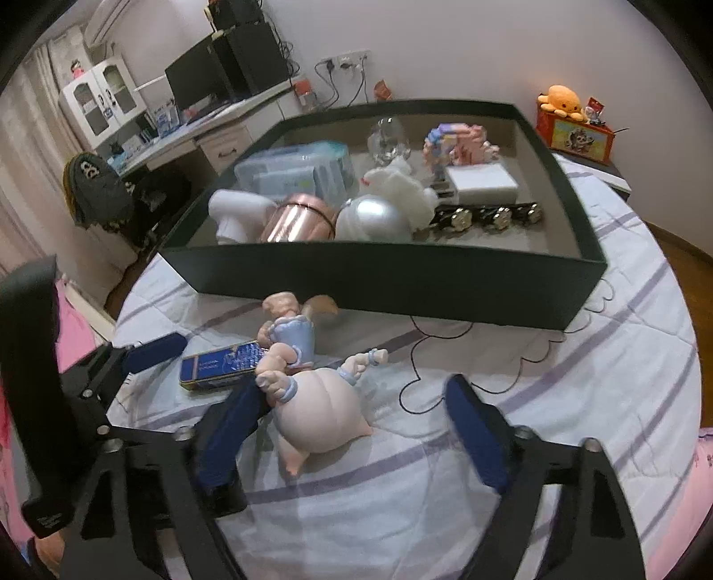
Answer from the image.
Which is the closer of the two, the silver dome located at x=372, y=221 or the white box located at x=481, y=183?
The silver dome.

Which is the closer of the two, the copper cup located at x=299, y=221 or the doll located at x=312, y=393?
The doll.

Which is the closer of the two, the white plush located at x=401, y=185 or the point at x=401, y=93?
The white plush located at x=401, y=185.

